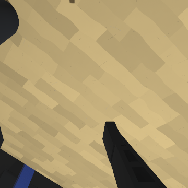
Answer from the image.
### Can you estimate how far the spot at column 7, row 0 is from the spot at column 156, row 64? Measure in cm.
26.6 cm.

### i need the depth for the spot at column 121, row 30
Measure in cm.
25.0 cm.

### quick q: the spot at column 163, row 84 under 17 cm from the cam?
No.

